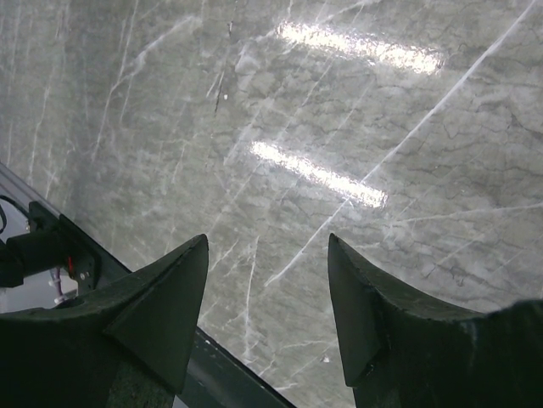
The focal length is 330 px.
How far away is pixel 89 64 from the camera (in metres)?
0.40

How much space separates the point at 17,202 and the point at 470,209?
710mm

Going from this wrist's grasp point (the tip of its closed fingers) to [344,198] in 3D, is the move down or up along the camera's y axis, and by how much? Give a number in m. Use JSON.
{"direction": "up", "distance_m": 0.021}

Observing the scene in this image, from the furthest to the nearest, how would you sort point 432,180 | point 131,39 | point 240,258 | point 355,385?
point 131,39, point 240,258, point 432,180, point 355,385

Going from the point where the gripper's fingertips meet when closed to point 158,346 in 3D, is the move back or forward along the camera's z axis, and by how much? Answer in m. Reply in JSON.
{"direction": "back", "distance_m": 0.060}

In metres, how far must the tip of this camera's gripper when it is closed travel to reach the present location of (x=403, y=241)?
0.12

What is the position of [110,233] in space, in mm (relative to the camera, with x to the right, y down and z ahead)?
(-225, 41, 445)

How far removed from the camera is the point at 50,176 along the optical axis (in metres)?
0.51

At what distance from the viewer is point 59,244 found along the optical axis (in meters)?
0.50

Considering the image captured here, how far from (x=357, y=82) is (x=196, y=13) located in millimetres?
166

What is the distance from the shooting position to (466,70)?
0.19 meters

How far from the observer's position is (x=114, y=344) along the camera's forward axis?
67mm

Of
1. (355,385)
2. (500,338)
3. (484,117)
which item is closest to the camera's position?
(500,338)

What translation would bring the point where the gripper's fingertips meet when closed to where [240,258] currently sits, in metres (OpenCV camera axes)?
(-0.031, 0.036, 0.172)

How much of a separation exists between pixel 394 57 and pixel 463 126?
0.06 m

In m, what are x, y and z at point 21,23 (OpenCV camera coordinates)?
(-0.363, -0.253, 0.467)

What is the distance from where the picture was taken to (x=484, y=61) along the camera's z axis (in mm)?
186

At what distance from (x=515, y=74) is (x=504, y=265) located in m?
0.11

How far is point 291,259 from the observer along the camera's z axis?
28.8 centimetres

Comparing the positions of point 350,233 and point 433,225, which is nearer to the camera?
point 433,225

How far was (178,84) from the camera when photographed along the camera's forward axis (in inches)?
12.63

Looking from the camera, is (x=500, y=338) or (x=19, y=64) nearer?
(x=500, y=338)

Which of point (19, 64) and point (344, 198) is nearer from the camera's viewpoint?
point (344, 198)

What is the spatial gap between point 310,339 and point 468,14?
0.866 ft

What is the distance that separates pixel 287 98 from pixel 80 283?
1.454ft

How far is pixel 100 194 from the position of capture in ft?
1.45

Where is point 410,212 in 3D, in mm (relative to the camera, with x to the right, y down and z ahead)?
(90, 7, 225)
